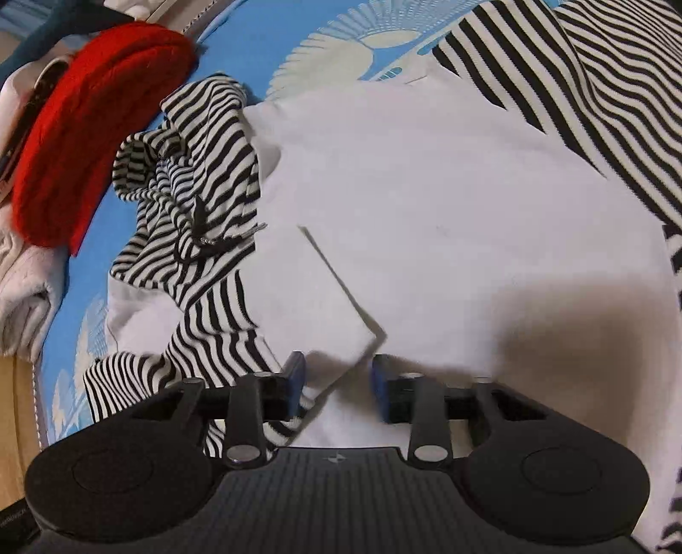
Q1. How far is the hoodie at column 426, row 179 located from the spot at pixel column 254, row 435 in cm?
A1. 17.4 centimetres

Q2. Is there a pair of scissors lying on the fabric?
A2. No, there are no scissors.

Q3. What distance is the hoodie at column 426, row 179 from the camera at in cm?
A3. 18.6 centimetres

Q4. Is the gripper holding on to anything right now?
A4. No, its fingers are open and don't appear to be gripping anything.

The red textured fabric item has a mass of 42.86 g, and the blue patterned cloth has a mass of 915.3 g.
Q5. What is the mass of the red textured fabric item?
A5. The red textured fabric item has a mass of 42.86 g.

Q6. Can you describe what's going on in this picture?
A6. A pale garment with black-and-white striped sleeves and hood is spread out on a blue patterned cloth. A red textured fabric item and some white folded cloth sit at the upper left. A black two-fingered gripper reaches in from the bottom edge.

